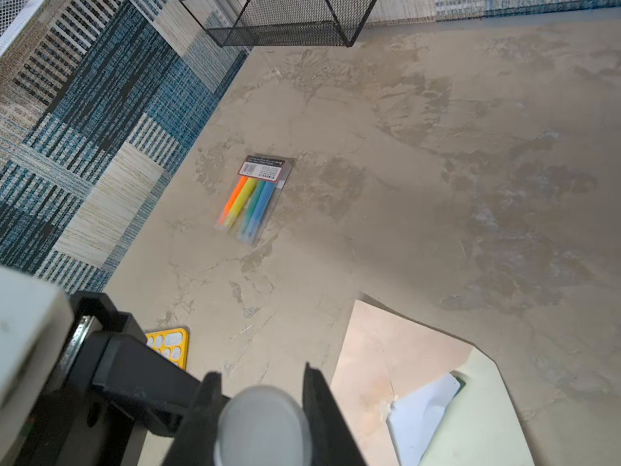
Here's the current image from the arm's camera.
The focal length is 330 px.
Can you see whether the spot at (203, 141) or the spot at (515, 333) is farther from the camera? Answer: Seen from the camera, of the spot at (203, 141) and the spot at (515, 333) the further one is the spot at (203, 141).
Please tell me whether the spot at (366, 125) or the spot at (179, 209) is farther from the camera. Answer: Of the spot at (366, 125) and the spot at (179, 209), the more distant from the viewpoint is the spot at (179, 209).
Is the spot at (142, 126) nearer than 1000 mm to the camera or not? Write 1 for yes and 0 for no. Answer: 1
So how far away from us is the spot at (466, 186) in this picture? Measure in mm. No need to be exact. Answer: The range from the camera to the spot at (466, 186) is 384 mm.
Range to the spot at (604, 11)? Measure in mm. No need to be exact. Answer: The distance between the lens and the spot at (604, 11) is 405 mm.
